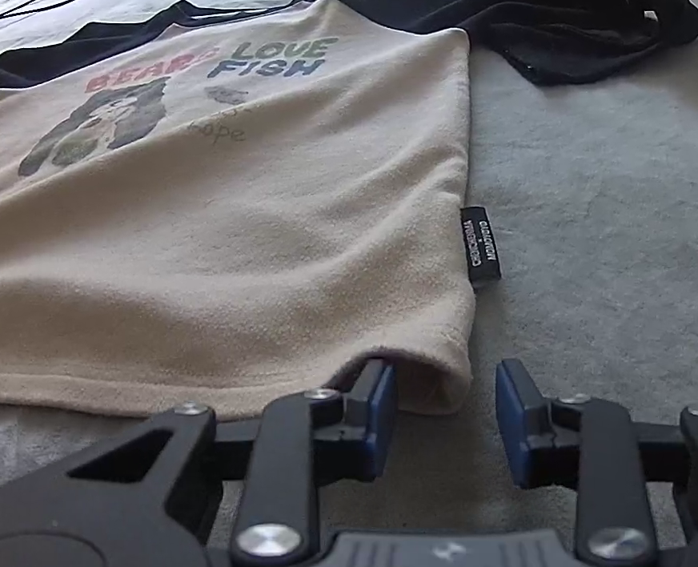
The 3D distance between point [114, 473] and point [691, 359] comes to 16 cm.
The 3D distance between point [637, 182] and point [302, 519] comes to 22 cm.
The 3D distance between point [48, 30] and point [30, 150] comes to 38 cm.
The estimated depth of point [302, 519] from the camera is 7 cm.
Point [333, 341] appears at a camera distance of 17 cm.
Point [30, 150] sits 34 cm from the camera.
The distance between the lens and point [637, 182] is 23 cm.
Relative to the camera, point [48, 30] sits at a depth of 61 cm.
